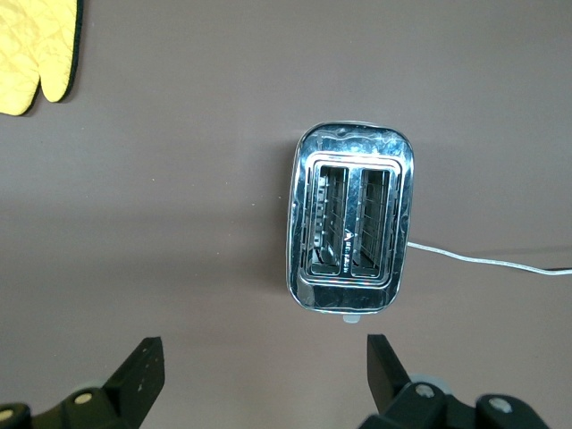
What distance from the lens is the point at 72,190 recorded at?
61.6 centimetres

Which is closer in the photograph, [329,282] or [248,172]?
[329,282]

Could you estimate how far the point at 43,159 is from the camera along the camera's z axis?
609mm

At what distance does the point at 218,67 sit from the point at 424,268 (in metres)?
0.52

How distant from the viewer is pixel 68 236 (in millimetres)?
626

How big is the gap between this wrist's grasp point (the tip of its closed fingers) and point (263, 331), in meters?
0.52

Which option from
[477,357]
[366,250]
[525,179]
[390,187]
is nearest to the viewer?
[390,187]

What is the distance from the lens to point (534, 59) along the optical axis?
1.963 feet

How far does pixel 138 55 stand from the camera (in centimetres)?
59.1

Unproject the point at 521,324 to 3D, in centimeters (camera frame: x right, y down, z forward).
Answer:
(44.7, 20.9, 65.6)

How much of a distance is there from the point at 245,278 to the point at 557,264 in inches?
22.98

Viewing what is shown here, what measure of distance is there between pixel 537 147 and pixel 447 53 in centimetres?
23.6

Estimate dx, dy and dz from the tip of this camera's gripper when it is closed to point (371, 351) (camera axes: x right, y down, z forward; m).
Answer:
(0.046, -0.003, -0.019)

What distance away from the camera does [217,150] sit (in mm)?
611

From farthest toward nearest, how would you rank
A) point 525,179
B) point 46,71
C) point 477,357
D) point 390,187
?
point 477,357 → point 525,179 → point 46,71 → point 390,187

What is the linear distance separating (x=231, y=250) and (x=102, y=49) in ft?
1.36

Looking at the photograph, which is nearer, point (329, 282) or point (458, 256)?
point (329, 282)

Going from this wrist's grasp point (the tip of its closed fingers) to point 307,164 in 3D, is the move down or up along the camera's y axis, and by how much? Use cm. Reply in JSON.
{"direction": "up", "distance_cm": 12.5}

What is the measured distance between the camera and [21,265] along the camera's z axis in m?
0.63

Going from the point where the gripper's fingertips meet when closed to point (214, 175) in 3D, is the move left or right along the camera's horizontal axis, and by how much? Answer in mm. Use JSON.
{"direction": "left", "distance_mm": 121}

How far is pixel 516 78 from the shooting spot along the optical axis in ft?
1.97

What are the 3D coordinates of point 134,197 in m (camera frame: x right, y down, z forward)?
(-0.276, -0.034, 0.619)

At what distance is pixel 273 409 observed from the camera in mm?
673

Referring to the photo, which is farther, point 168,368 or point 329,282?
point 168,368

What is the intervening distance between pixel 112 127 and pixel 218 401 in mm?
551

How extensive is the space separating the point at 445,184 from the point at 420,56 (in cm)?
22.8

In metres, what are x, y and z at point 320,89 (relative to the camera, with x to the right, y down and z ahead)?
(0.056, -0.220, 0.601)
